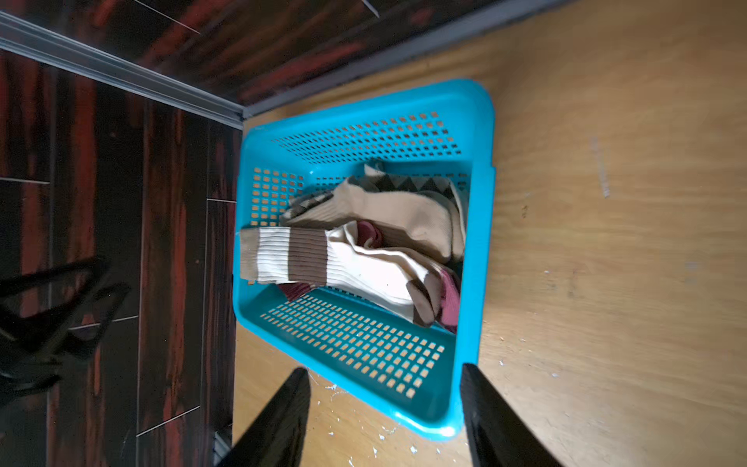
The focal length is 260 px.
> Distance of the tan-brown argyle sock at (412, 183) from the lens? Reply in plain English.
0.317m from the camera.
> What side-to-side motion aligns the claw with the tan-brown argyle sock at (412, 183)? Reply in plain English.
Probably 0.041m to the right.
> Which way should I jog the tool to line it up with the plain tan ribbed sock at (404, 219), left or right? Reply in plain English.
Hmm, right.
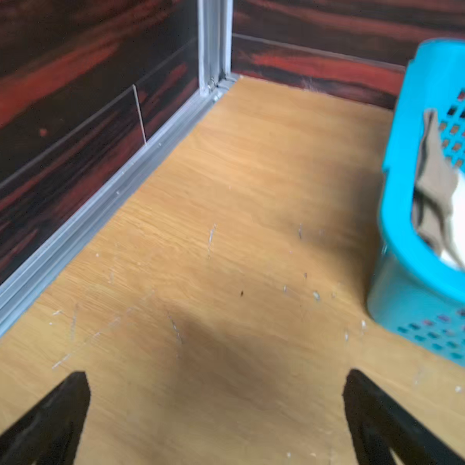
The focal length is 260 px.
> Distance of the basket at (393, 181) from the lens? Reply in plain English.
0.138m from the camera.
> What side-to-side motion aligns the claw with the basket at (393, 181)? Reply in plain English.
Probably 0.099m to the right.
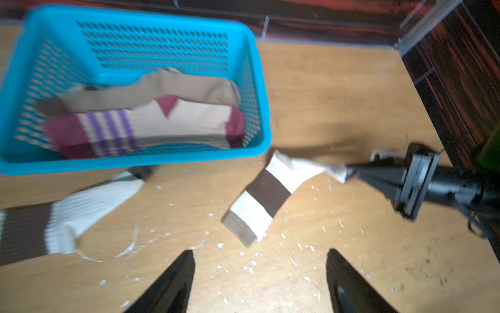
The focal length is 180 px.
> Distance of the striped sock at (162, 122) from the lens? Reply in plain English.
0.326m from the camera.
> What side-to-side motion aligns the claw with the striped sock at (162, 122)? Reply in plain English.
Probably 0.170m to the left.
